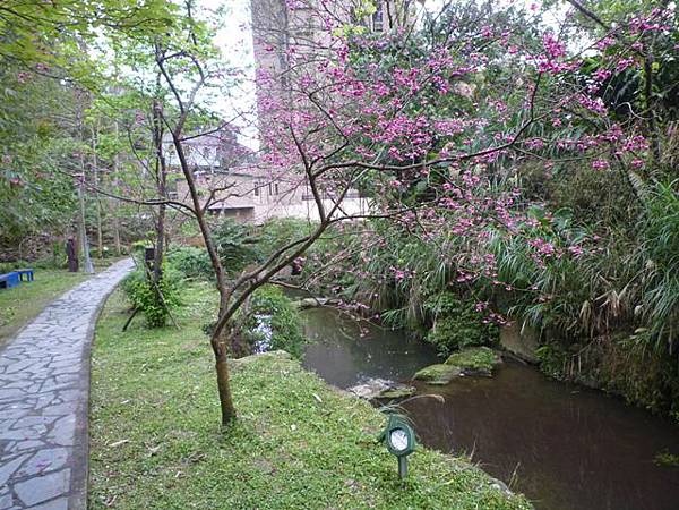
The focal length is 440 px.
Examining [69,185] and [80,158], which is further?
[80,158]

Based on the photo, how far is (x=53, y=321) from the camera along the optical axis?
6.25 m

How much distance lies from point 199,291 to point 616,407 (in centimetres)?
698

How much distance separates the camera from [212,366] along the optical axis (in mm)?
4215

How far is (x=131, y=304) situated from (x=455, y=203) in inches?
224

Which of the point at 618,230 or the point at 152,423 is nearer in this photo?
the point at 152,423

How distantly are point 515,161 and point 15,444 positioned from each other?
18.3ft

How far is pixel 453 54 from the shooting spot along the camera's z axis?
431cm

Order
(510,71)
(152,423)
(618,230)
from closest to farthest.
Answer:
(152,423) < (618,230) < (510,71)

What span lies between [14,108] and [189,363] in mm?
3327

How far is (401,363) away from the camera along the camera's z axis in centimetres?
591

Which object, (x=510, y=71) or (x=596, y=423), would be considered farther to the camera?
(x=510, y=71)

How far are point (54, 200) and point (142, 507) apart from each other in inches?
341

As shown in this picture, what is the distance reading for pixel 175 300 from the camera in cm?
625

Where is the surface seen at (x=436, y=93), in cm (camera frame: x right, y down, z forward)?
(132, -220, 597)

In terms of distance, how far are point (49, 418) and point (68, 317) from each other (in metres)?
3.80

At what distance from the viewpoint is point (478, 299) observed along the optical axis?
20.2 feet

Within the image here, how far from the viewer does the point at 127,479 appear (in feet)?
8.04

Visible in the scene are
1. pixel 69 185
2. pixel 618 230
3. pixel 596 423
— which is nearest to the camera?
pixel 596 423

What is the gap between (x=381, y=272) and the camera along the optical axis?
6996 millimetres

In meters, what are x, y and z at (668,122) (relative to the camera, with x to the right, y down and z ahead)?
(3.74, -1.50, 4.98)

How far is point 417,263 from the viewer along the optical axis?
6.61m

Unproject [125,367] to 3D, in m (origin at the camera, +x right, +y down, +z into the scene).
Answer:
(-2.10, 1.10, 4.29)
